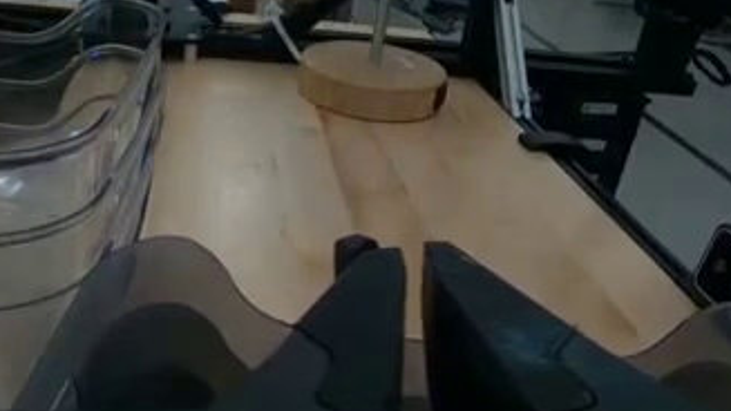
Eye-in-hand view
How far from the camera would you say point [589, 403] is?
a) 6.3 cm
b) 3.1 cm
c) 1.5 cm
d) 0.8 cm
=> a
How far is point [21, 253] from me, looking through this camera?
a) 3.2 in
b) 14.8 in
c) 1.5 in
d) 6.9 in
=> b
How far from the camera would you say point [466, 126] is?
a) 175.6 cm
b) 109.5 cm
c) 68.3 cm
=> c
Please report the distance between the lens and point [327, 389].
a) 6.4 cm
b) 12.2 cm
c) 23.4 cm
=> a
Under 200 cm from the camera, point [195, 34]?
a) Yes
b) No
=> a
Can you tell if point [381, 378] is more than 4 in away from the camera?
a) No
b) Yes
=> a
